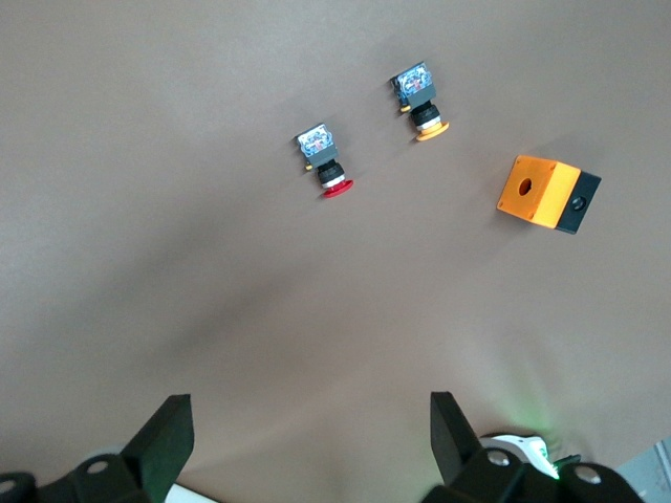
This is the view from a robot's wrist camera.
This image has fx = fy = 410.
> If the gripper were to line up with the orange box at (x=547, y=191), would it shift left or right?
Should be right.
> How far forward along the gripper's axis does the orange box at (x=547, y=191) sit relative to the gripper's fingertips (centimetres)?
29.8 cm.
